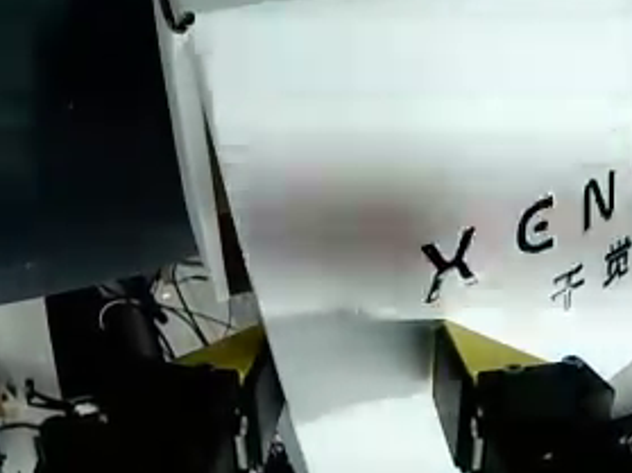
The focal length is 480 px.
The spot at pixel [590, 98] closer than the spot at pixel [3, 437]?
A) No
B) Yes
B
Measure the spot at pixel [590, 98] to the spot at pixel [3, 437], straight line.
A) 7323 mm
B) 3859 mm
B
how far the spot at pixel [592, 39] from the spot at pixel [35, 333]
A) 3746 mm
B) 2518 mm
B
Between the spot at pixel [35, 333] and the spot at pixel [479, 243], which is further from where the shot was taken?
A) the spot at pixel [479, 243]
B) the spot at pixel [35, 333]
B
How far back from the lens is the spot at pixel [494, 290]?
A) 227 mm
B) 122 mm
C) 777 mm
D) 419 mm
B
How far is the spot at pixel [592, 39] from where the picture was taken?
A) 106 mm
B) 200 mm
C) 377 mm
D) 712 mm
A
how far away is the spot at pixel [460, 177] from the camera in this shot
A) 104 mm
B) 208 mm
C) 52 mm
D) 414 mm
A
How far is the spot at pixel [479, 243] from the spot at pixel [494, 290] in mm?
18 mm.
